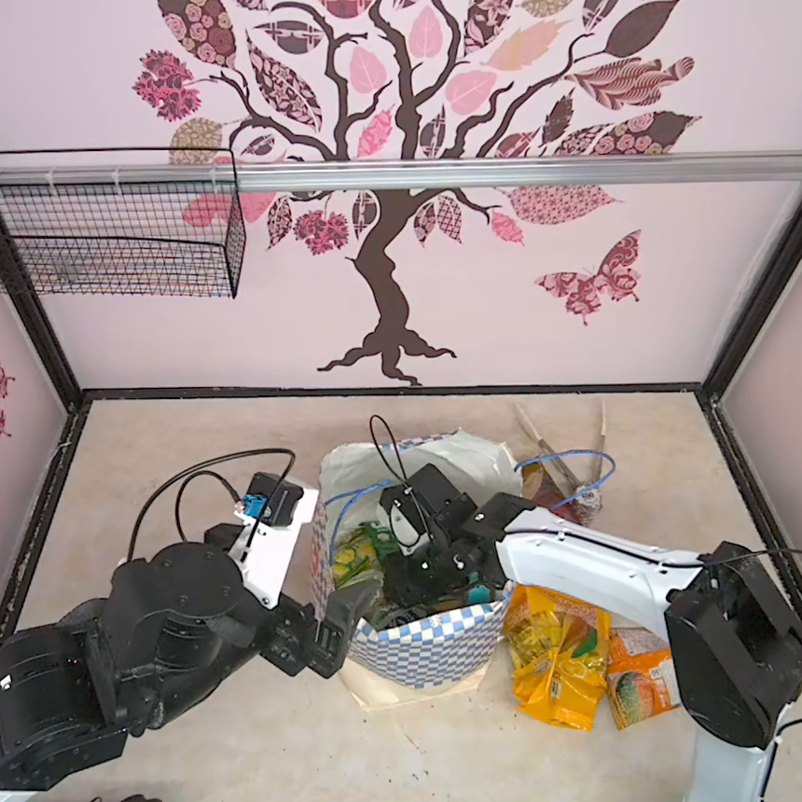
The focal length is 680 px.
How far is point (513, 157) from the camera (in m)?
0.950
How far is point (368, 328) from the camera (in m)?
1.189
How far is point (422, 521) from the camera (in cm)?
72.2
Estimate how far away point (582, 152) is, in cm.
94.8
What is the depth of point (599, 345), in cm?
121.8
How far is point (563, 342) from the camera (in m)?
1.212
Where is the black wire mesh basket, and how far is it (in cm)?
(110, 216), 95.7 cm
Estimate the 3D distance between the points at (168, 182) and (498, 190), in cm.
47.2
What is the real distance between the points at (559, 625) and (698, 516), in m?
0.373
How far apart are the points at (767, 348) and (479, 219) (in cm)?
54.5
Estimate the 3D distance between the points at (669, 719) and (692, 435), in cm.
52.0
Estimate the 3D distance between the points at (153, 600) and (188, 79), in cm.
74.7
